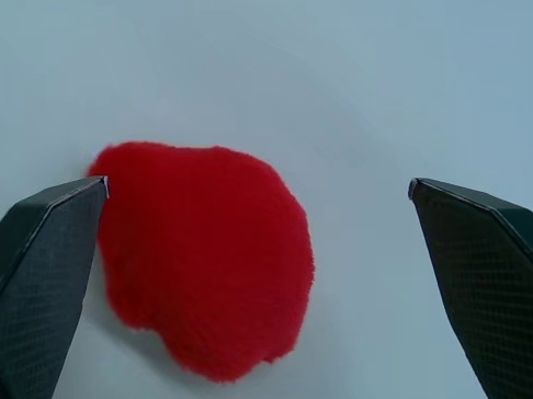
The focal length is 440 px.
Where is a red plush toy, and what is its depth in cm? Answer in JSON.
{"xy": [204, 255], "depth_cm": 11.2}
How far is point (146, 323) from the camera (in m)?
0.11
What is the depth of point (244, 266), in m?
0.11
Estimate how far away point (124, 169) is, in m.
0.12
